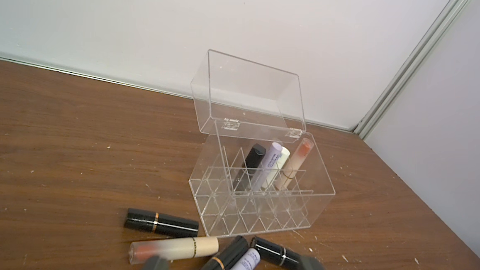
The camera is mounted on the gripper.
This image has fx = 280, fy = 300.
Prompt: From the wrist camera's view, if the gripper slides left, is it moving toward or away from the cream-white tube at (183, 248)?
Response: Toward

Prompt: In the camera view, is neither 'the gripper is right of the cream-white tube' nor 'the cream-white tube is left of the gripper' false?
Response: Yes

